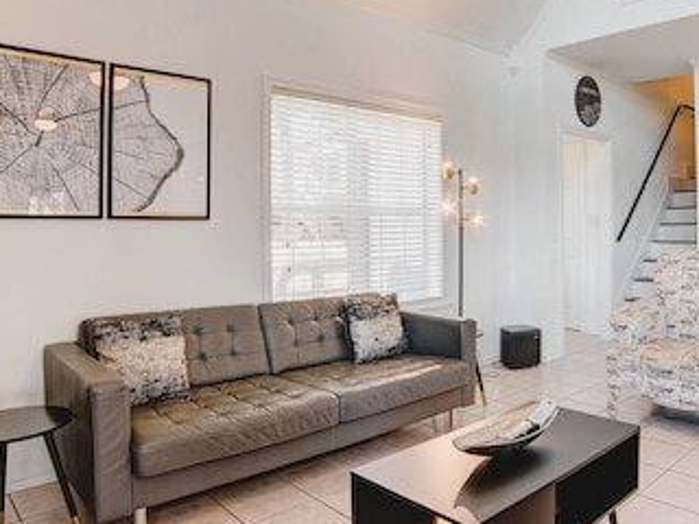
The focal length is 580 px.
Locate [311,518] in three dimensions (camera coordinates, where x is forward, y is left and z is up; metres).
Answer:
(2.68, 0.14, -1.12)

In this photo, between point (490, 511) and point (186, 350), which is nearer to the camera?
point (490, 511)

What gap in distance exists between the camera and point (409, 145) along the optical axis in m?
4.53

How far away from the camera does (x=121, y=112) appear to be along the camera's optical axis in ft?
10.6

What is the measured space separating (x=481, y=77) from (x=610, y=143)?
1.91m

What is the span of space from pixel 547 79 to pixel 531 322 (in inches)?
86.9

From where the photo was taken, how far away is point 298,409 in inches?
112

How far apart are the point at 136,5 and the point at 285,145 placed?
1.14m

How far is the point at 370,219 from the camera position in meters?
4.32

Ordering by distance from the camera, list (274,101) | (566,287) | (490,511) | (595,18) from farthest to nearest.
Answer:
(566,287), (595,18), (274,101), (490,511)

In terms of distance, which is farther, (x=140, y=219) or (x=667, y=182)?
(x=667, y=182)

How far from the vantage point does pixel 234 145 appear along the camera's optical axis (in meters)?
3.63

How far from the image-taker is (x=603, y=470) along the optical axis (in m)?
2.25

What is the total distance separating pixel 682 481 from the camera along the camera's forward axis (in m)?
2.74

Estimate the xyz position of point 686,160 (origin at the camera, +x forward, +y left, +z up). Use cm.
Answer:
(744, -475, 143)

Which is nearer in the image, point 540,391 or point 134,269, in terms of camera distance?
point 134,269

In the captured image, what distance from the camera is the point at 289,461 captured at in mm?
2871

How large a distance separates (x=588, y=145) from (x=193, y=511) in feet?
17.4

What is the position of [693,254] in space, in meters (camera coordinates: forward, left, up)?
(3.70, -2.39, 0.05)

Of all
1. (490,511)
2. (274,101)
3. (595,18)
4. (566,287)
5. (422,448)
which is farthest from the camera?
(566,287)

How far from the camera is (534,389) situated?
4350 millimetres

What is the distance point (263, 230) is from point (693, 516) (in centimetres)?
277

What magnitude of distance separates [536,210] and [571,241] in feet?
5.34
